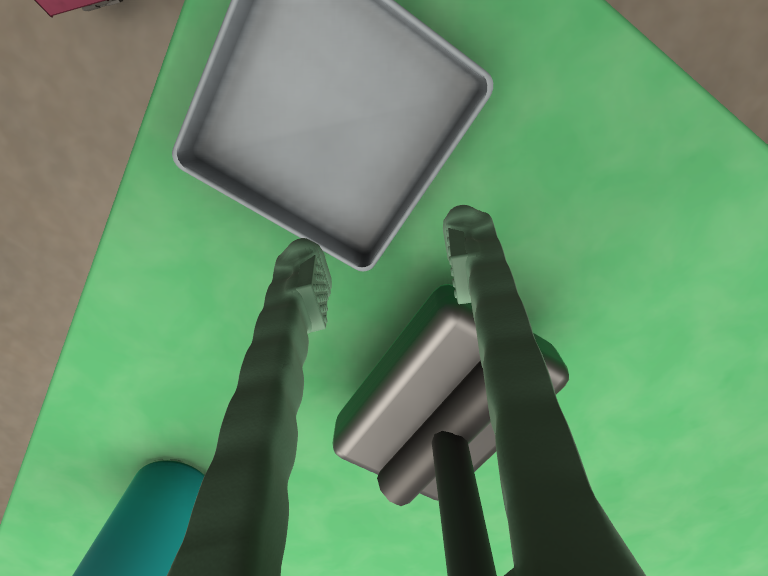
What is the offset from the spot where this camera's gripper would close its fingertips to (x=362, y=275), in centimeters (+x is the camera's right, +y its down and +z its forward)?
(-1.5, 0.6, 10.3)

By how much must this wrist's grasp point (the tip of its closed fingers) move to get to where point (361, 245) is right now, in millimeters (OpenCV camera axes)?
(-14, -12, 88)

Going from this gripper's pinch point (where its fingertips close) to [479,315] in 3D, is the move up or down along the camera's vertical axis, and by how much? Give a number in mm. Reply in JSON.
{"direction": "down", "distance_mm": 21}

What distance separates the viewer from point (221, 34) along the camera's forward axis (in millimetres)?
191

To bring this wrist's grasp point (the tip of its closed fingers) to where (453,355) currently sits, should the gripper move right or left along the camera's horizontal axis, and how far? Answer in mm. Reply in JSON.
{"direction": "right", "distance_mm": 36}

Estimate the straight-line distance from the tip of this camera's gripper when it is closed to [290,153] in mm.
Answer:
103

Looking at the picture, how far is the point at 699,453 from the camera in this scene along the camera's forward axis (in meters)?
0.34

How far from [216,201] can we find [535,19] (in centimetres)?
19.9

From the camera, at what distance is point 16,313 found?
1128 millimetres

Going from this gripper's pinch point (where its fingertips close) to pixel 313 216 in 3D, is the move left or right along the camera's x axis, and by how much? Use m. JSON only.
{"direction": "left", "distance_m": 0.043}

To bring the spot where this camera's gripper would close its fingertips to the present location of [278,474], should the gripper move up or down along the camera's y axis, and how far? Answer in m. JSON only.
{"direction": "down", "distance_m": 0.051}

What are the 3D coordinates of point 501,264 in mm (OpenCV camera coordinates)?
(35, -7, 126)

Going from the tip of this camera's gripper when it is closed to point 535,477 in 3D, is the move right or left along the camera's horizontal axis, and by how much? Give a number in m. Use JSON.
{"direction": "right", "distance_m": 0.022}

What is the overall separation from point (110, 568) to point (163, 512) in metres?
0.04

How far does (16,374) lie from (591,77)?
157.4 centimetres

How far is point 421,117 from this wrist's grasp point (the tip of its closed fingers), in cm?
9.7

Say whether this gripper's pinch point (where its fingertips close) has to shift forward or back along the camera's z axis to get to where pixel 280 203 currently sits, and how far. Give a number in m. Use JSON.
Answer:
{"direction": "forward", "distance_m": 0.075}

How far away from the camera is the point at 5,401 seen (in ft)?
4.15

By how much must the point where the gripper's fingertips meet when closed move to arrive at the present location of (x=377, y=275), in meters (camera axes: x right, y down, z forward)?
(-0.005, 0.006, 0.103)

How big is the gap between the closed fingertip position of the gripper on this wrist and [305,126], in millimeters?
103
